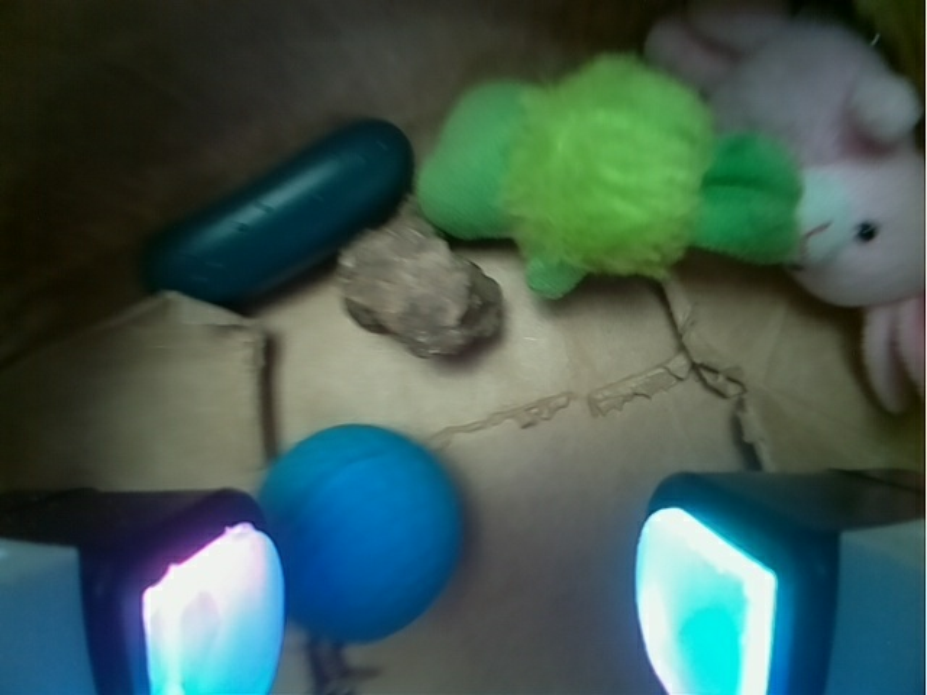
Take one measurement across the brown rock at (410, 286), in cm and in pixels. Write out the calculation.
Actual span ≈ 3.3 cm
Edges: (361, 235), (469, 347)
Span in the image = √((469 − 361)² + (347 − 235)²) = 156 px
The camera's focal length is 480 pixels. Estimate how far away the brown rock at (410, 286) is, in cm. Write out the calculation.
Depth = focal length × actual span / span in the image = 480 × 3.3 / 156 = 10.2 cm
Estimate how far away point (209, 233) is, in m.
0.106
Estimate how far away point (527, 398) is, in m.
0.116
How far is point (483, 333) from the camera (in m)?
0.105
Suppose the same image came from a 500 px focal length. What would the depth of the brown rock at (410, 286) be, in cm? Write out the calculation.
Depth = focal length × actual span / span in the image = 500 × 3.3 / 156 = 10.6 cm
